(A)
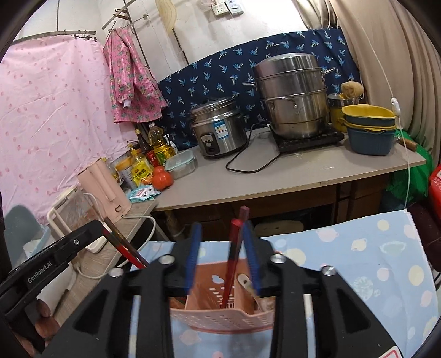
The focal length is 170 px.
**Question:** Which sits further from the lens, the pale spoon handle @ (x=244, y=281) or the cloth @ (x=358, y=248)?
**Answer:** Probably the cloth.

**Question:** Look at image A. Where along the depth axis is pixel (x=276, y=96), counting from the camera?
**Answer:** The depth is 52.3 cm.

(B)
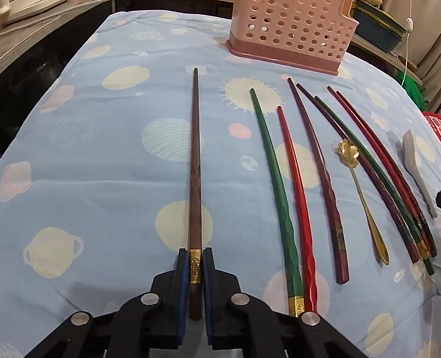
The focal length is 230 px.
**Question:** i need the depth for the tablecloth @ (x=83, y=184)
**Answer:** About 13.8 cm.

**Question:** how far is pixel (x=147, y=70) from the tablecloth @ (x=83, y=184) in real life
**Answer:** ~15.8 cm

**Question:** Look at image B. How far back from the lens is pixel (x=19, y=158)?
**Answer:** Roughly 14.2 cm.

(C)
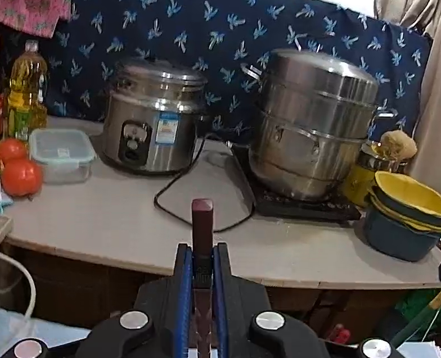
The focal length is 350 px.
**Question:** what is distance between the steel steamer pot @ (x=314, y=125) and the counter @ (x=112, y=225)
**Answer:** Around 45.9 cm.

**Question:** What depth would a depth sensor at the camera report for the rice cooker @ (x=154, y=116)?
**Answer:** That's 75.6 cm.

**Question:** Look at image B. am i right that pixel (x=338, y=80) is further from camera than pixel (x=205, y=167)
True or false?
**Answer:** True

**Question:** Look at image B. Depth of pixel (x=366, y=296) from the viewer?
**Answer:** 12.2 cm or so.

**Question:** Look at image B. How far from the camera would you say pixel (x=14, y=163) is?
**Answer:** Close to 13.9 cm.

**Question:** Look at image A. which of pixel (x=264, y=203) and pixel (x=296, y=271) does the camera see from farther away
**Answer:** Farther: pixel (x=264, y=203)

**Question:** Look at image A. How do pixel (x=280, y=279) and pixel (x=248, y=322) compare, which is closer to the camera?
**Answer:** Pixel (x=280, y=279).

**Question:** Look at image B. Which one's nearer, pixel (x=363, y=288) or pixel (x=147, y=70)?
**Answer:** Pixel (x=363, y=288) is nearer.

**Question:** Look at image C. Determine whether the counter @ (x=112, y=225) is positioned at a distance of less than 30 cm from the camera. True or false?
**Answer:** False

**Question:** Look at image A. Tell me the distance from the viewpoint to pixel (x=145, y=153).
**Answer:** I'd estimate 90.2 cm.

